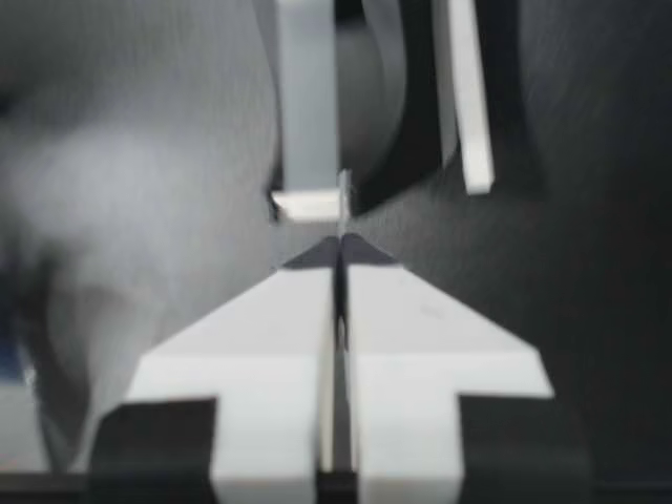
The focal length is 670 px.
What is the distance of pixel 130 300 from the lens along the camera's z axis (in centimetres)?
35.6

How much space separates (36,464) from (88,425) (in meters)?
0.075

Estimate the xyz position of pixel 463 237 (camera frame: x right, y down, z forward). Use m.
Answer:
(0.048, -0.009, 0.246)

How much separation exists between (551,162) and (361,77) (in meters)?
0.070

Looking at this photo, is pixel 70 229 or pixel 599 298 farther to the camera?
pixel 70 229

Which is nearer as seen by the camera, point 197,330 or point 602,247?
point 197,330

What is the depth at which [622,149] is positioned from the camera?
208mm

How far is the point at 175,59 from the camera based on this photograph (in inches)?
11.60

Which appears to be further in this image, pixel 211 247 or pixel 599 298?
pixel 211 247

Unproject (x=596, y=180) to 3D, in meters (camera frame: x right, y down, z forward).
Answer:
(0.085, -0.026, 0.215)

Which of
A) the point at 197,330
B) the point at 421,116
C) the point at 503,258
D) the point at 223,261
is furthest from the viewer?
the point at 223,261

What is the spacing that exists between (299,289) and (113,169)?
272 mm

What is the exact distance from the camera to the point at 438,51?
20.7 cm

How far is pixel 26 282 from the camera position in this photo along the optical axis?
1.321ft

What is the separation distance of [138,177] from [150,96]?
1.66 inches

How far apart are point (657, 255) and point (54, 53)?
0.964 ft

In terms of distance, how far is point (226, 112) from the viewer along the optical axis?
0.288 m

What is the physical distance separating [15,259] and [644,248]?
0.348 metres

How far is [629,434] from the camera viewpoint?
0.755ft

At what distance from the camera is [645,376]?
223 mm

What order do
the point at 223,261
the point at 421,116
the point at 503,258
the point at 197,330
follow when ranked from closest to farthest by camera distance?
the point at 197,330 < the point at 421,116 < the point at 503,258 < the point at 223,261

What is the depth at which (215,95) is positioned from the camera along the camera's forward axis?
288 millimetres

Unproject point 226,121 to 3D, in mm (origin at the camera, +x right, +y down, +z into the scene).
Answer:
(-46, -61, 289)
